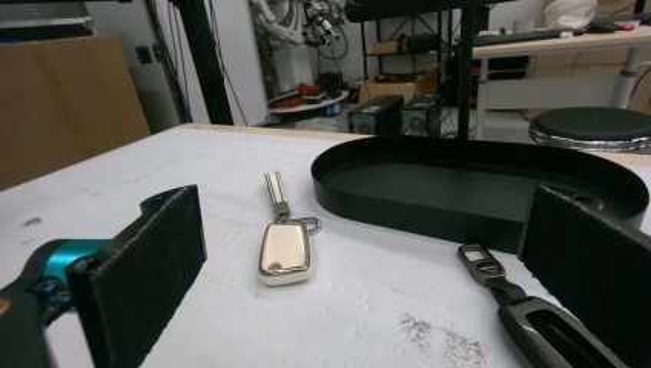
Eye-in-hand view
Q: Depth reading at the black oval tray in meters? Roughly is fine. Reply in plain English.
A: The black oval tray is at a depth of 0.35 m.
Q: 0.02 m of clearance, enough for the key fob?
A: No
